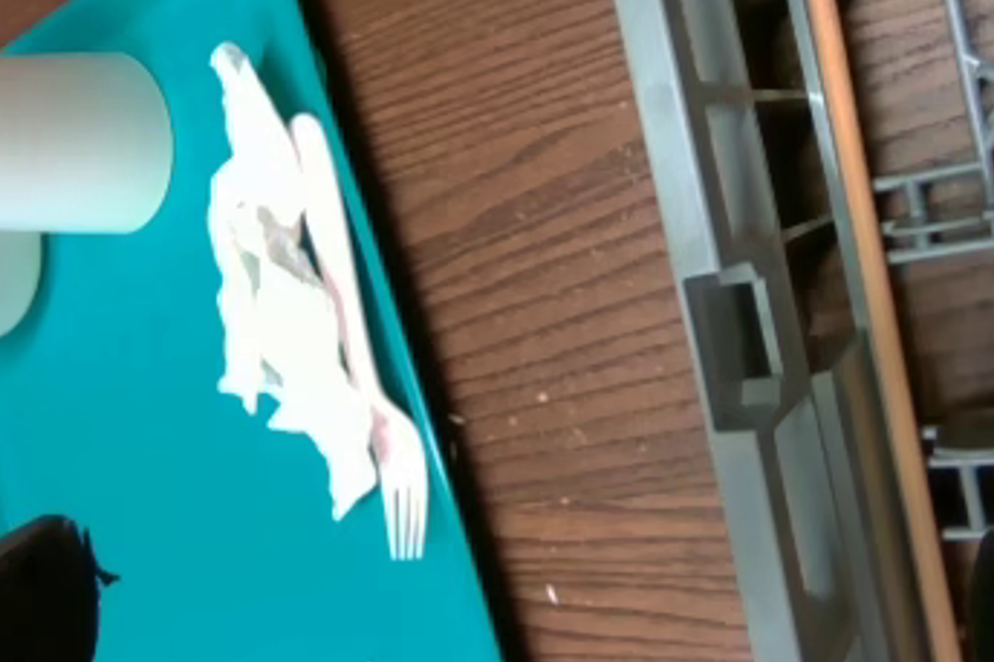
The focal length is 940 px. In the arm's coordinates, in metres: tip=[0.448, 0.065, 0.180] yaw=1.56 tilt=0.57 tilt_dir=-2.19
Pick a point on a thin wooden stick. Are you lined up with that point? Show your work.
Thin wooden stick: at (868, 255)
Spot straight below the gripper: (777, 351)
Error right in the image ≈ 0.007 m
Error up in the image ≈ 0.012 m
Image right, in the arm's axes = (cos(yaw), sin(yaw)) = (cos(1.56), sin(1.56)) = (0.011, 1.000)
Image up, in the arm's axes = (-sin(yaw), cos(yaw)) = (-1.000, 0.011)
Move = error right × image right + error up × image up = 0.007 × (0.011, 1.000) + 0.012 × (-1.000, 0.011) = (-0.012, 0.007) m
Target = tip + move = (0.448, 0.065) + (-0.012, 0.007) = (0.436, 0.072) m
Length of the move = √((-0.012)² + 0.007²) = 0.014 m
Lined up (within 0.02 m)? 0.014 < 0.02, so yes
